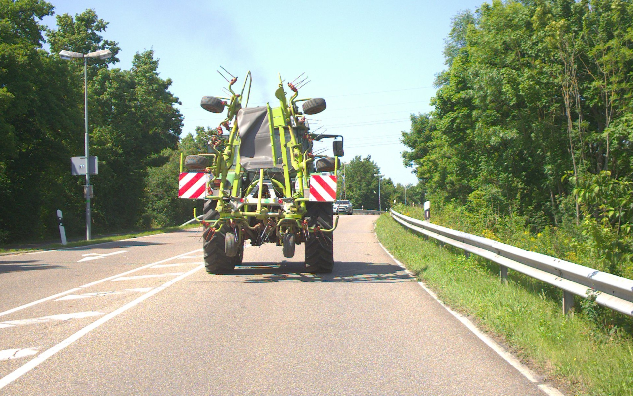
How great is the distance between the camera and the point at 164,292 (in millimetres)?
16371

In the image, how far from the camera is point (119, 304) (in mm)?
14744

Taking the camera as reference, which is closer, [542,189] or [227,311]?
[227,311]

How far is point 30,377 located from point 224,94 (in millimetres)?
9937

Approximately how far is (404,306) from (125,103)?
4582 centimetres

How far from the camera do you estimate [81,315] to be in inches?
526

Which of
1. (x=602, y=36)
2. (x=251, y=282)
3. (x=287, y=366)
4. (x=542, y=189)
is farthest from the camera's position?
(x=542, y=189)

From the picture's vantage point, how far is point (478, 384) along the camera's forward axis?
866cm

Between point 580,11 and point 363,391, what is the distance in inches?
1208

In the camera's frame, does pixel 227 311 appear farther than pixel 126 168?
No

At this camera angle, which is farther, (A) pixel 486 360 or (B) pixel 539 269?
(B) pixel 539 269

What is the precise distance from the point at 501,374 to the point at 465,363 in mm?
708

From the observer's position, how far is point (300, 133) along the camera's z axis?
18.3 meters

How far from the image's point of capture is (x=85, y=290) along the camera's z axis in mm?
16723

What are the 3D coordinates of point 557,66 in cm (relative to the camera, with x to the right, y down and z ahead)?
(778, -405, 3623)

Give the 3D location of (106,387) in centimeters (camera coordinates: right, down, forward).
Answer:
(-159, 146, 863)

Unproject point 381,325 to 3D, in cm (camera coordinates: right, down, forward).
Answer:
(74, 143, 1238)

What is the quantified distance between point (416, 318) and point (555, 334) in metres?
2.87

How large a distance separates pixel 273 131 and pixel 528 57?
26110 mm

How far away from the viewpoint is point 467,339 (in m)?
11.2

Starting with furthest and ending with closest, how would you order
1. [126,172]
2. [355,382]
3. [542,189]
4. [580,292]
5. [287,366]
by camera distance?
1. [126,172]
2. [542,189]
3. [580,292]
4. [287,366]
5. [355,382]

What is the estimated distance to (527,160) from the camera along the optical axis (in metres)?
42.9

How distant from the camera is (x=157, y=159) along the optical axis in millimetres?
64648
